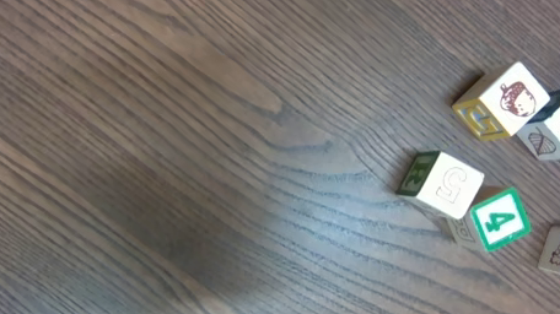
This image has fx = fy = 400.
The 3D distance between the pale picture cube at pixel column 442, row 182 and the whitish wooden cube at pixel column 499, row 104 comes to 2 inches.
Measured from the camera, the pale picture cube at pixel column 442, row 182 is 9 inches away.
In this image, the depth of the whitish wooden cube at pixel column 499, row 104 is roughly 9 inches.
